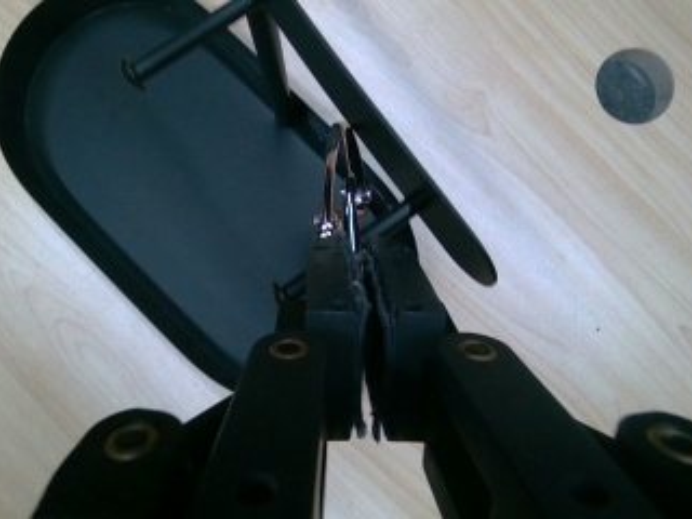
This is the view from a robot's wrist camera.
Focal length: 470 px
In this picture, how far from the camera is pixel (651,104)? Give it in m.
I'd estimate 0.321 meters.
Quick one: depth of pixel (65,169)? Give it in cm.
Approximately 30.0 centimeters.
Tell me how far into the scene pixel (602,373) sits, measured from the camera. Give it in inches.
Close to 12.3 inches.
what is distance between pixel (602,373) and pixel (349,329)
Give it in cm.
Around 29.3 centimeters, point to point.
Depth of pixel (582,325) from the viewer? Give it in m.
About 0.313 meters.
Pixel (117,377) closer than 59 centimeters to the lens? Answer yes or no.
yes
